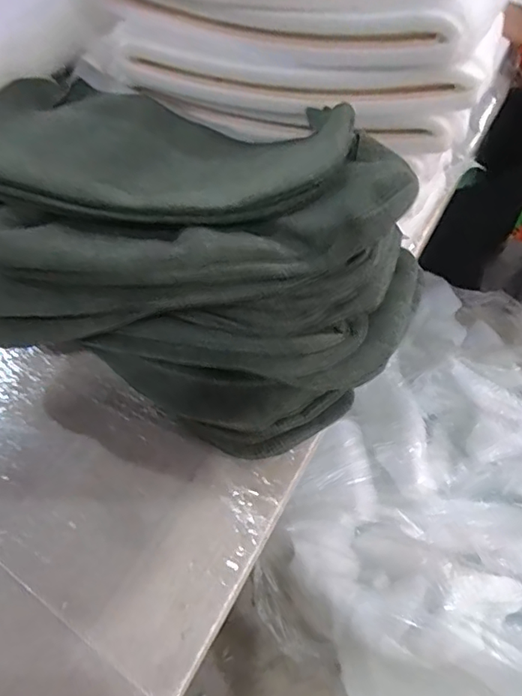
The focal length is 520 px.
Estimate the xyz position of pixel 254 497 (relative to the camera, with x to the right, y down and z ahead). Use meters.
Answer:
(-0.006, 0.181, 0.596)

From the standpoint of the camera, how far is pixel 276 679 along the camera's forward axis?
1075mm

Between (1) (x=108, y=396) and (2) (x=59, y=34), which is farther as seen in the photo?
(2) (x=59, y=34)

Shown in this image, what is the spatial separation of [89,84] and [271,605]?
3.168 feet

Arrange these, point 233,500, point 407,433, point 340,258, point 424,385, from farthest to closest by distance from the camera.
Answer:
point 424,385 → point 407,433 → point 233,500 → point 340,258

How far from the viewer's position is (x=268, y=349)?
528 millimetres

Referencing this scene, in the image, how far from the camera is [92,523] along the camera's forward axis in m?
0.584

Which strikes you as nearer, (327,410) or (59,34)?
(327,410)

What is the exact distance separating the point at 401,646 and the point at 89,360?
2.362 feet

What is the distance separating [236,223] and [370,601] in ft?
2.391

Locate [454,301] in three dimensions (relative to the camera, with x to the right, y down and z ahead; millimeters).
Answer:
(551, -116, 1460)

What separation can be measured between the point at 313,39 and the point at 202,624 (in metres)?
0.659

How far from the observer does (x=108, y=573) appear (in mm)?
550

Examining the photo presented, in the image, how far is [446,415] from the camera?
1.216m

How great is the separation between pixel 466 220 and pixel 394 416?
72.9cm

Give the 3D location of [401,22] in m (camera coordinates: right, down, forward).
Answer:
(0.151, -0.336, 0.584)

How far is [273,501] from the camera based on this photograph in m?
0.599

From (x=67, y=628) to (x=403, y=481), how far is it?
73.3 cm

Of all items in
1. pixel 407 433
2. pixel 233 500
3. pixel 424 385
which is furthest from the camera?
pixel 424 385

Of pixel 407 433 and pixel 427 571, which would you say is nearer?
pixel 427 571

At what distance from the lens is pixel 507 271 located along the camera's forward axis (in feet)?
5.891

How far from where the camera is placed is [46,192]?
1.850ft

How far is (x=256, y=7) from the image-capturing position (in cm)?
63.4
